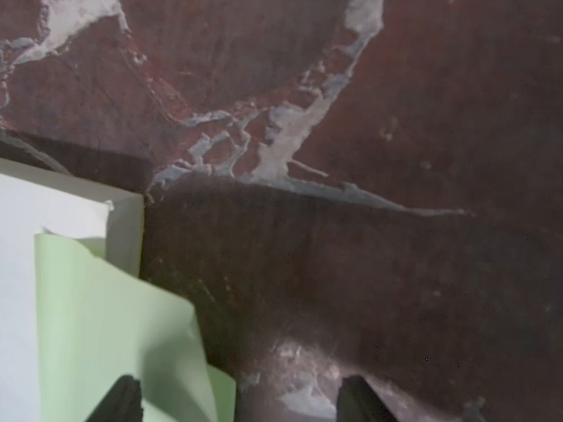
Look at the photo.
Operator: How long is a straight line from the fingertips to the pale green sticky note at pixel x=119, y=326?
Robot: 4 centimeters
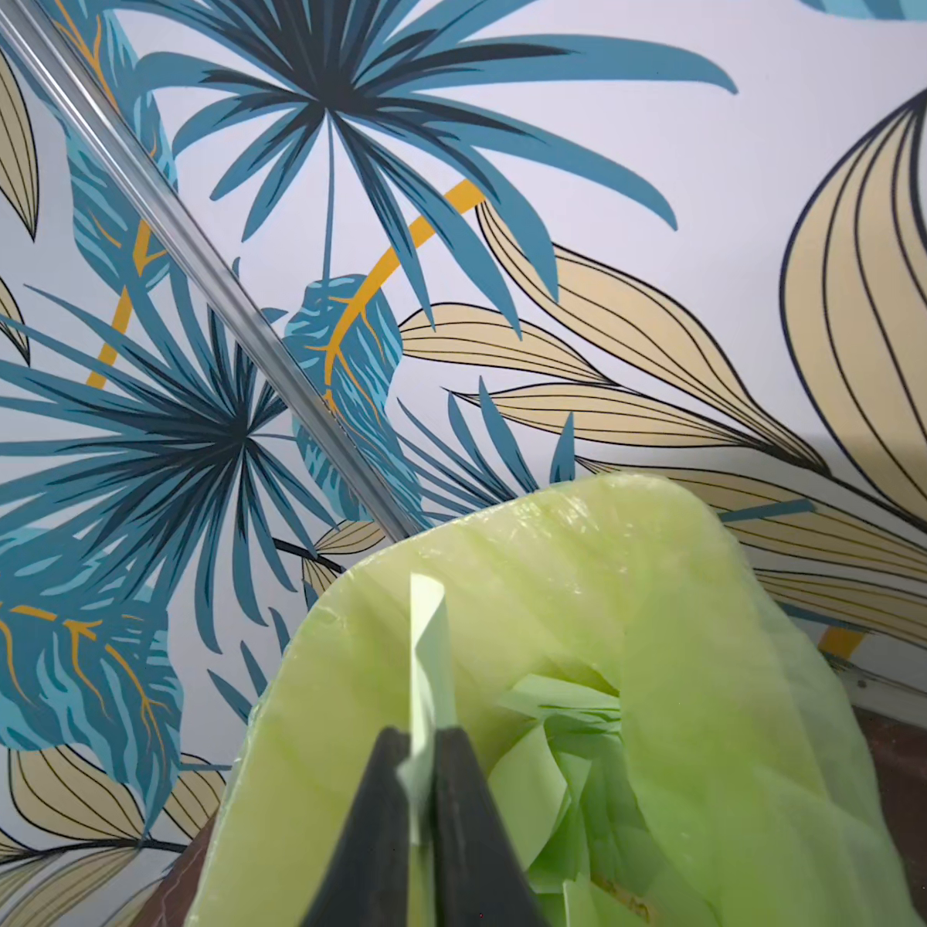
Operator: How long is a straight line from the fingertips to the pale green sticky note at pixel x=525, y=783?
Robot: 23 centimeters
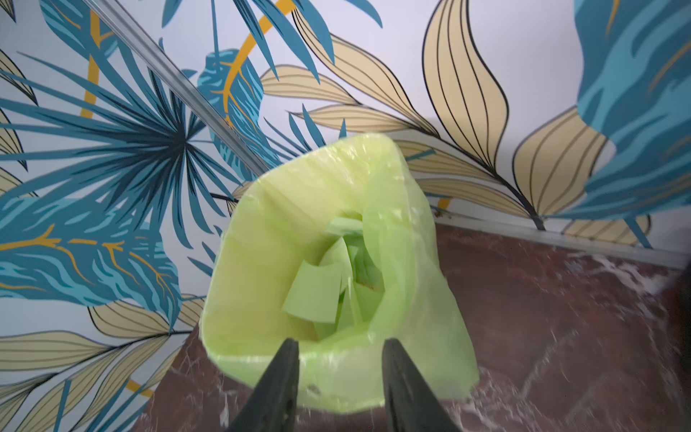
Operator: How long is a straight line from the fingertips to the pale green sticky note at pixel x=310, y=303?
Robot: 24 centimeters
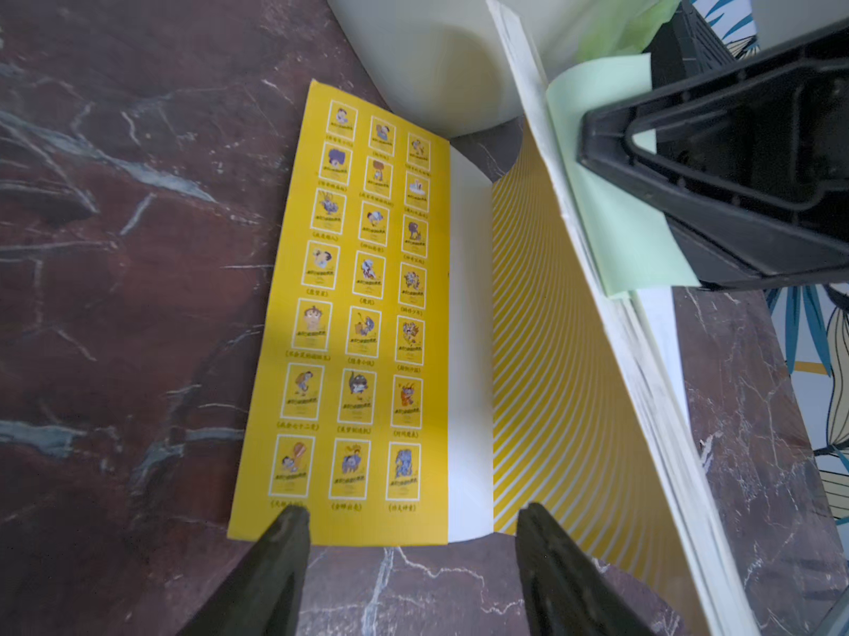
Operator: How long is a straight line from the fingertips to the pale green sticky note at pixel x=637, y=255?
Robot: 10 centimeters
